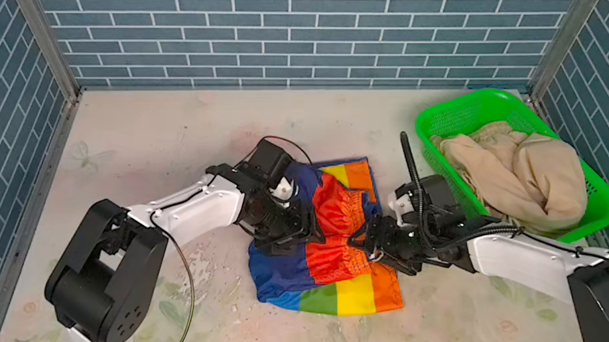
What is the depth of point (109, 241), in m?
0.542
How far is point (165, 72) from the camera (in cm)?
124.8
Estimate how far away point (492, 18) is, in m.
1.120
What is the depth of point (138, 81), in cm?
126.9
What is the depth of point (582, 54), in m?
1.103
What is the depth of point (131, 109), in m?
1.225
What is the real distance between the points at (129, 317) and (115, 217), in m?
0.105
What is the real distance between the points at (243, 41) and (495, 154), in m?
0.620
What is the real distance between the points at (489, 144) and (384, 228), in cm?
38.3
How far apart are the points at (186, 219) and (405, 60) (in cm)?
81.4
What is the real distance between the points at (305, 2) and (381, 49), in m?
0.231
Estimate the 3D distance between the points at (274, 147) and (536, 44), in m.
0.772
